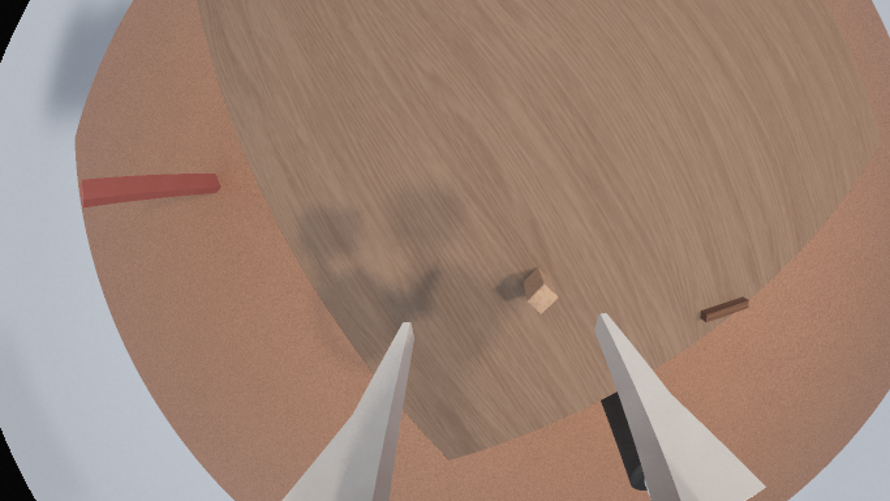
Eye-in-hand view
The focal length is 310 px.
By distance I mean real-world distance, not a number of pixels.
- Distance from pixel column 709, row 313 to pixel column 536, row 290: 7.7 inches
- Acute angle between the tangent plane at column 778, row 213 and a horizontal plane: 0°
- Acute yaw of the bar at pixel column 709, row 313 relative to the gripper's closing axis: 10°
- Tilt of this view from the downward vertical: 16°
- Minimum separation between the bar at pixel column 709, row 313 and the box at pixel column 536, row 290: 6.8 inches
